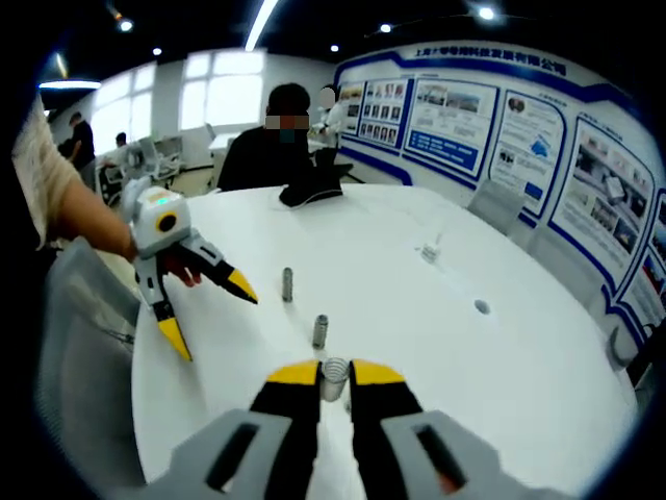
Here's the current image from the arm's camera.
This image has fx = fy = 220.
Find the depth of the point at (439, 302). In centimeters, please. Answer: 36.4 cm
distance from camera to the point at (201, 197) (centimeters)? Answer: 61.5 cm
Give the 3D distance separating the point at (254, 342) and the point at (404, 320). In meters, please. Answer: 0.222 m
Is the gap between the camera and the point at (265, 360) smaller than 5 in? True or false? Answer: false
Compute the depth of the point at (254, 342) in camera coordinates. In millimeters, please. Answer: 254 mm
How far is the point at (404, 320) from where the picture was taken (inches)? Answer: 12.6 in
